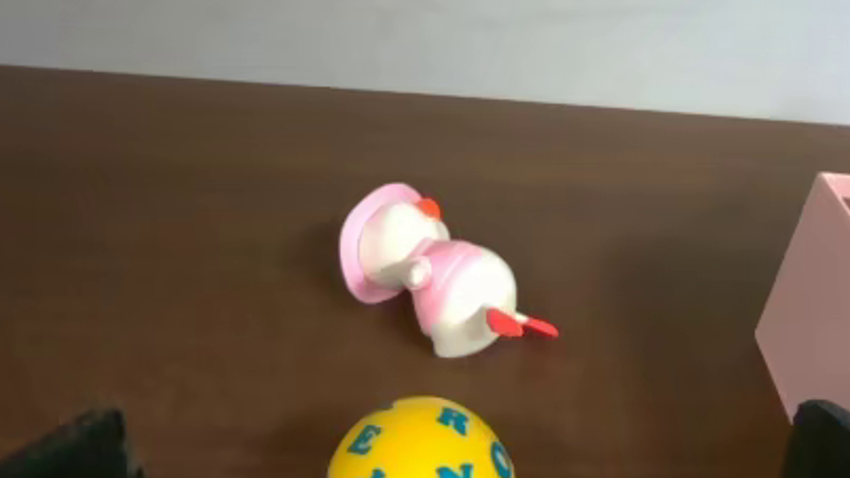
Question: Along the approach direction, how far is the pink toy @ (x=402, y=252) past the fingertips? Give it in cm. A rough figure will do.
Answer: 23

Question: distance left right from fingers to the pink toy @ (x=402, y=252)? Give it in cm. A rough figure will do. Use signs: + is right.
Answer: -3

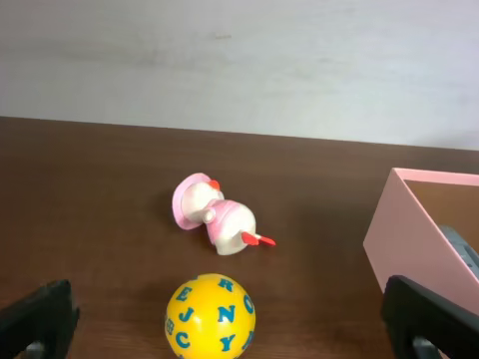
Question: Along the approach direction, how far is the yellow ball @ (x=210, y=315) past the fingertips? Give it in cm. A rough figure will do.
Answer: 9

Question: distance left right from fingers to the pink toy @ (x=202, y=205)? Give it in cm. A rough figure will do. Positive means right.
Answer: -3

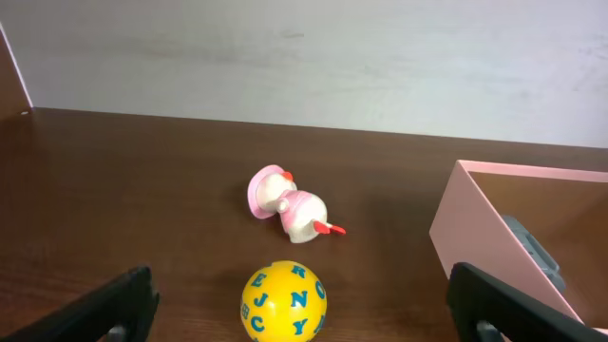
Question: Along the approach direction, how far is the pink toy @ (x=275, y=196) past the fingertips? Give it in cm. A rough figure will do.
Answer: 23

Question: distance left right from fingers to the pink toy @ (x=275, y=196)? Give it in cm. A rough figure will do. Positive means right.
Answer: -3

